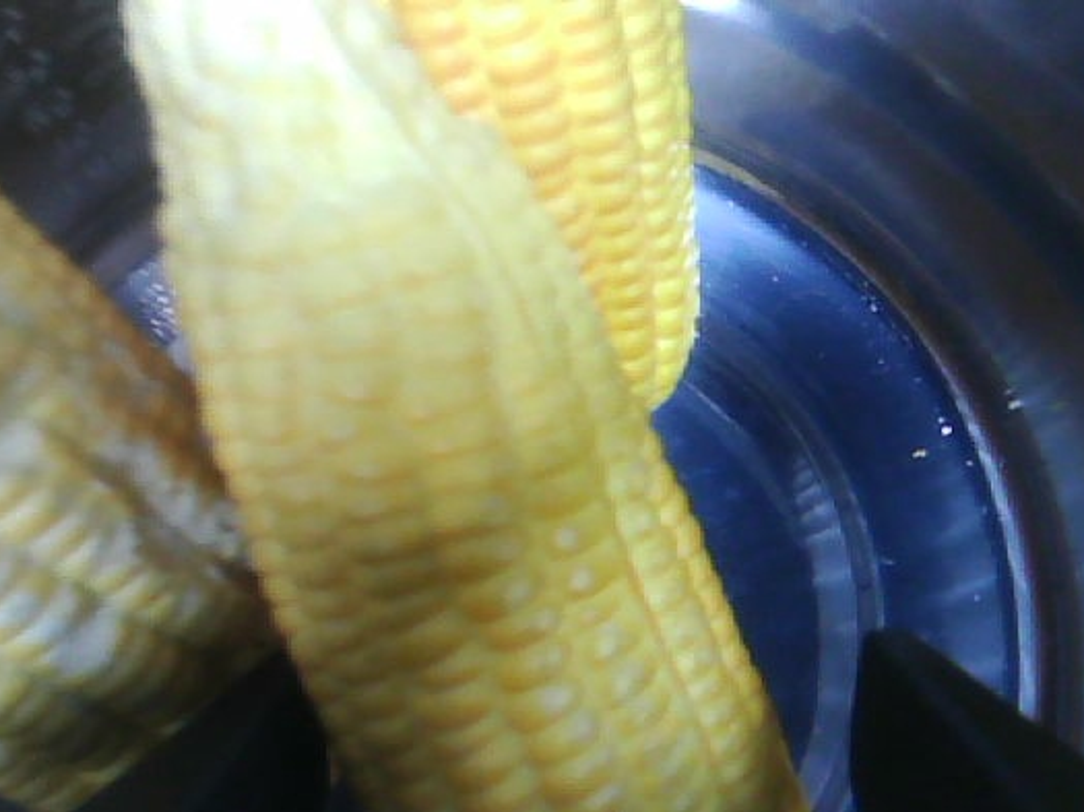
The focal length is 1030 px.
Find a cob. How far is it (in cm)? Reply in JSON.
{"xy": [484, 567], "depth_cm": 8.6}
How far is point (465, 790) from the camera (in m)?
0.090
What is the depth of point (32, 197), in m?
0.151
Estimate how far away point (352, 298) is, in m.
0.082
